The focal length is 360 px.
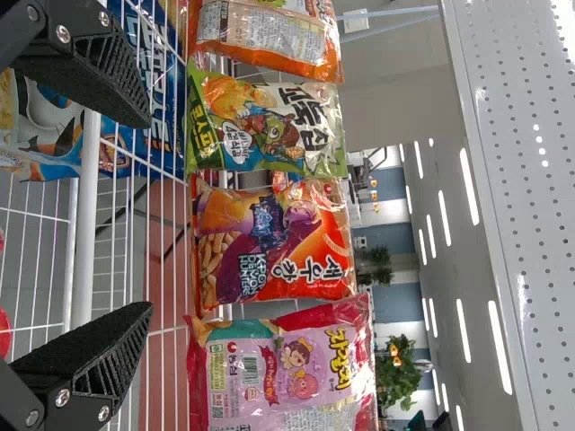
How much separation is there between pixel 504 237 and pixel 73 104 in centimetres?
55.1

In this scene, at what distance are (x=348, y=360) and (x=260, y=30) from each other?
43.2 centimetres

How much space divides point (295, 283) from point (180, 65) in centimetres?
33.6

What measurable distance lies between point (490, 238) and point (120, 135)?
47.2 centimetres

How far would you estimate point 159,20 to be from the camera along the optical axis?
47.5 centimetres

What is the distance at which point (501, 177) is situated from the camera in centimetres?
42.7

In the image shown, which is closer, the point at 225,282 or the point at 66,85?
the point at 66,85

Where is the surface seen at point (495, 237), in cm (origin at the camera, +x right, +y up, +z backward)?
(24.0, -2.8, -41.4)

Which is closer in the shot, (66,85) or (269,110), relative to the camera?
(66,85)

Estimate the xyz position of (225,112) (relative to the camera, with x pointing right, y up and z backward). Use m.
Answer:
(-0.081, 0.124, -0.433)

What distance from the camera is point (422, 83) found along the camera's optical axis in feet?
5.52

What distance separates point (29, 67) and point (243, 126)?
0.33 metres

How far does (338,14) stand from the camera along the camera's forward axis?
1.77 meters

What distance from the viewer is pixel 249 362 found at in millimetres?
378

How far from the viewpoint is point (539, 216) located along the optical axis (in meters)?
0.41

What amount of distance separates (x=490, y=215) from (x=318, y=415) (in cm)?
30.4

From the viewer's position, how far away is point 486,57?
0.46 meters

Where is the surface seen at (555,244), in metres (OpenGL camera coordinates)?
(0.299, -0.036, -0.397)

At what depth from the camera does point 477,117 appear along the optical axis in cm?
44.9

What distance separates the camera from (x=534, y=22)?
1.493ft

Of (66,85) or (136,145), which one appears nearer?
(66,85)
